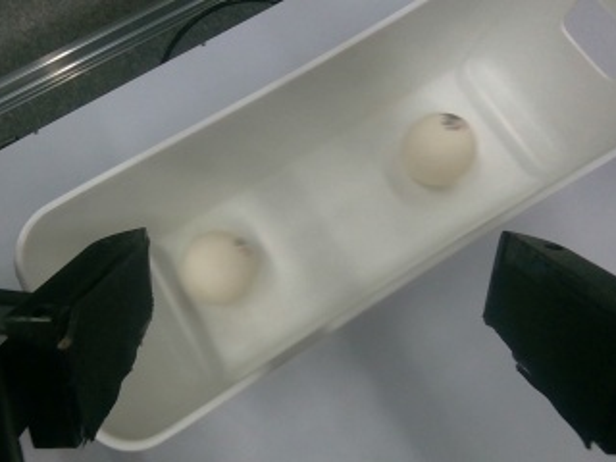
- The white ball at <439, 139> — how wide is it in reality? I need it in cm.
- In reality, the white ball at <439, 139> is 3.9cm wide.
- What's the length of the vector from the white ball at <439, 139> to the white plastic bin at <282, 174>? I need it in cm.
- A straight line from the white ball at <439, 139> to the white plastic bin at <282, 174> would be 9.3cm long.
